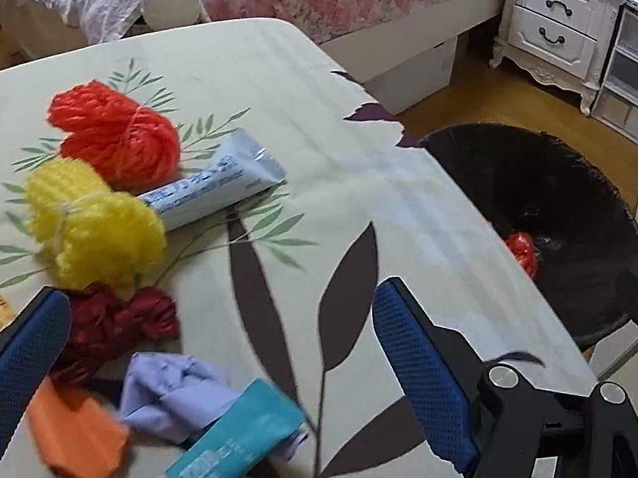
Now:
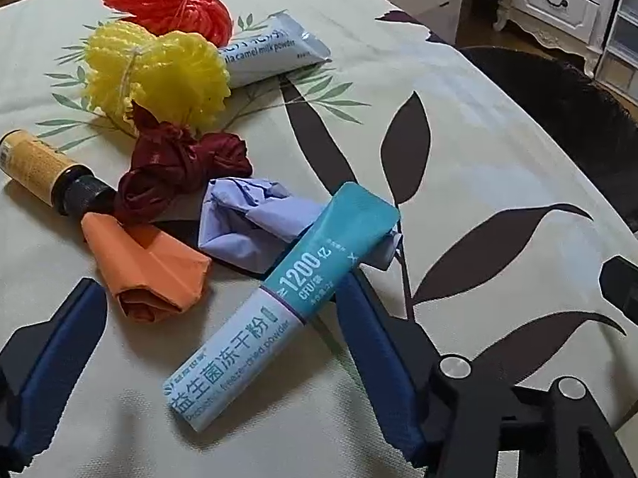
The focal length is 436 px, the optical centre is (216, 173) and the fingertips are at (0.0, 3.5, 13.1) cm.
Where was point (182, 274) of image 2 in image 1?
[104, 443]
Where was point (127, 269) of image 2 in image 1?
[50, 445]
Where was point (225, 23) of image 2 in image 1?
[172, 148]
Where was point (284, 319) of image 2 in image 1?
out of view
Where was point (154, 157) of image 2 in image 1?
[79, 335]
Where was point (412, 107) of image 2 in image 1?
[365, 243]
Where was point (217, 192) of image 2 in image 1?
[137, 368]
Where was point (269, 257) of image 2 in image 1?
[182, 434]
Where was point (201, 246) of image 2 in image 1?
[122, 419]
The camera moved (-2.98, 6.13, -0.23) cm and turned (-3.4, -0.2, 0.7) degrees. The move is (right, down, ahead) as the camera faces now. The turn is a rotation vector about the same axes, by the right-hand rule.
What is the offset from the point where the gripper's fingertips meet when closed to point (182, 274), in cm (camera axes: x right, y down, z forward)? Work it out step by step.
In image 1: (104, 443)
Lens distortion: too large to triangulate
Estimated depth ≈ 14.5 cm
Right of the camera = (x - centre x) × depth / focal length = (182 - 216) × 14.5 / 436 = -1.1 cm
Down from the camera = (y - centre y) × depth / focal length = (274 - 173) × 14.5 / 436 = 3.4 cm
Offset = (right, down, depth) - fingertips = (-1.1, 3.4, 14.5) - (0.0, 3.5, 13.1) = (-1.1, -0.1, 1.4) cm
Between the fingers? maybe
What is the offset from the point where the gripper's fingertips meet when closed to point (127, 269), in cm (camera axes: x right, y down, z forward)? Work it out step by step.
In image 1: (50, 445)
Lens distortion: too large to triangulate
Estimated depth ≈ 13.6 cm
Right of the camera ≈ -2.9 cm
Down from the camera ≈ 3.1 cm
Offset = (right, down, depth) - fingertips = (-2.9, 3.1, 13.6) - (0.0, 3.5, 13.1) = (-2.9, -0.4, 0.5) cm
Between the fingers? maybe
